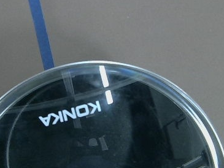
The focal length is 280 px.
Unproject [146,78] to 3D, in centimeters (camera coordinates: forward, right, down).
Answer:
(21.3, 2.5, -0.4)

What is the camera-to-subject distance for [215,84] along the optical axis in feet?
0.93

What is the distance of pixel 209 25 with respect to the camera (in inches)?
11.01

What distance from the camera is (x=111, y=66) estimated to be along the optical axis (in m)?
0.20

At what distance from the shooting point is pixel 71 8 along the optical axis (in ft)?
0.85

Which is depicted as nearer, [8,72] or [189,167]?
[189,167]

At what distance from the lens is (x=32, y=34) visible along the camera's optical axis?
25.5cm

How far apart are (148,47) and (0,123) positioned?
0.15m

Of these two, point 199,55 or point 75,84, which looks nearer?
point 75,84

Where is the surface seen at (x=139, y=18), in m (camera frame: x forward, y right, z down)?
(0.269, 0.026, -0.062)

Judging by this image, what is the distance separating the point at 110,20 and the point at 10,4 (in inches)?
3.65

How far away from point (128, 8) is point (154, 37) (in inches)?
1.43

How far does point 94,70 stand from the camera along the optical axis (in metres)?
0.20

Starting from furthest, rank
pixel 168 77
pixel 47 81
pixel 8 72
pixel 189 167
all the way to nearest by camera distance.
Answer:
1. pixel 168 77
2. pixel 8 72
3. pixel 189 167
4. pixel 47 81

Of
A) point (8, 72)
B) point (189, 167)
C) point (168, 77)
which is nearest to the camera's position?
point (189, 167)

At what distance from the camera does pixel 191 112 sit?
0.715 ft

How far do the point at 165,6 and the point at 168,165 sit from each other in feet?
0.47

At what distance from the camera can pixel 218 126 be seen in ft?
0.94

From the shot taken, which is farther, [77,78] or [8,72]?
[8,72]

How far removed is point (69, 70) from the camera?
0.655ft

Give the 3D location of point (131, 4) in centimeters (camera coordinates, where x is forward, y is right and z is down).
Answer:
(26.7, 1.8, -7.4)

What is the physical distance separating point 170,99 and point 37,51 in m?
0.12

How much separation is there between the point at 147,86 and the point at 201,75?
8.6 centimetres
